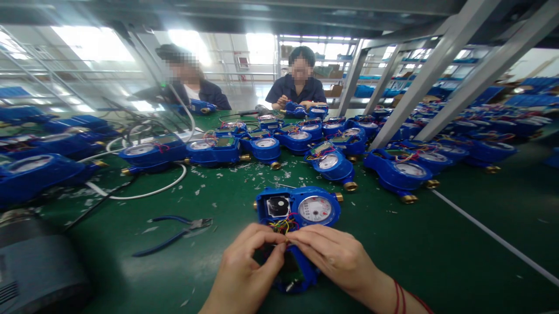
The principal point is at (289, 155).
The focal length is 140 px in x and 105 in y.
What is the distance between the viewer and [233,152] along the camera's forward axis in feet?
1.26

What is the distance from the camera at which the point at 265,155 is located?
1.342ft

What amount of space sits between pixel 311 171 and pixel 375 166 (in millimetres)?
179

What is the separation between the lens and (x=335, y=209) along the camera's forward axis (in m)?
0.23

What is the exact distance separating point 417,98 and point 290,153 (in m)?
0.40

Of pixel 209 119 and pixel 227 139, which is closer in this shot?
pixel 227 139

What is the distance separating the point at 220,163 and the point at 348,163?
40.4 centimetres

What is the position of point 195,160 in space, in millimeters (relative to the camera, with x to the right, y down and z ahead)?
(-281, 18, 406)

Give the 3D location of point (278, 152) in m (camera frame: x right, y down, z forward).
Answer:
(-0.034, -0.013, 0.435)

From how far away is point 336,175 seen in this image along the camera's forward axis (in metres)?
0.34

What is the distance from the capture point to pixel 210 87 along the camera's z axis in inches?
42.24

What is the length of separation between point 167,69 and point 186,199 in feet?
3.53

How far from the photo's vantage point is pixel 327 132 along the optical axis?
0.52 meters

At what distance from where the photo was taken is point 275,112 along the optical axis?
3.170 ft

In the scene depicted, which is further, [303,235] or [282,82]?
[282,82]

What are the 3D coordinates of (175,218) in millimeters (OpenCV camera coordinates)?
(-248, 180, 293)

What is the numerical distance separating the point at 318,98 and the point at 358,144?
894 mm

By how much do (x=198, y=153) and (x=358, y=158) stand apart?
508mm

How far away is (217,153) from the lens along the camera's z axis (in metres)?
0.38

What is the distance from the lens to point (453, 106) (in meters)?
0.36

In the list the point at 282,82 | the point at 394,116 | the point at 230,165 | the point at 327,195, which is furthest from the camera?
the point at 282,82

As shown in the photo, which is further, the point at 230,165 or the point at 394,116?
the point at 230,165

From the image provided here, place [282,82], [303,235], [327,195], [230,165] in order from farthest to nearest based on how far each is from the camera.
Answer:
1. [282,82]
2. [230,165]
3. [327,195]
4. [303,235]
